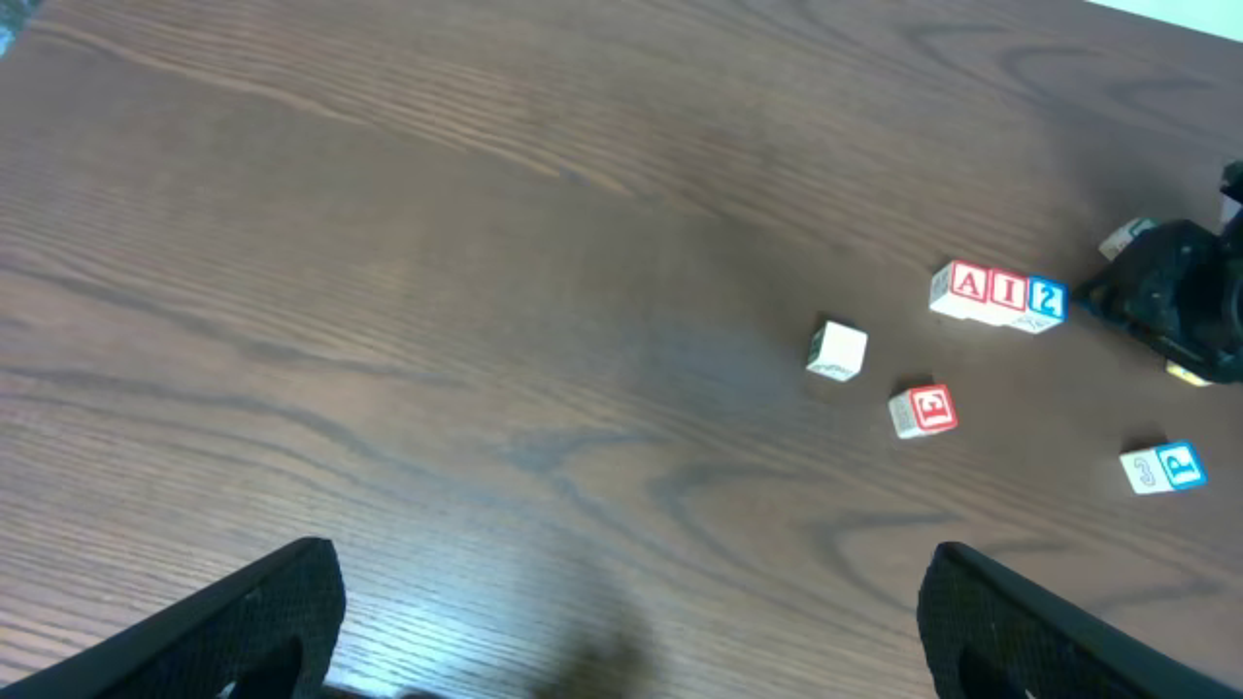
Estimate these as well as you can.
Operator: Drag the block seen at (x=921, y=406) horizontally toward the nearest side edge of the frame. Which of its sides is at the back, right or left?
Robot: Left.
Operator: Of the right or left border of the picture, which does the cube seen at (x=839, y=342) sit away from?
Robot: Left.
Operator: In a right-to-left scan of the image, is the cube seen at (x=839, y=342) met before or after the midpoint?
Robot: Before.
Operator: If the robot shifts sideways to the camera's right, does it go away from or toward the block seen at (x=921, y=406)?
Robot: Toward.
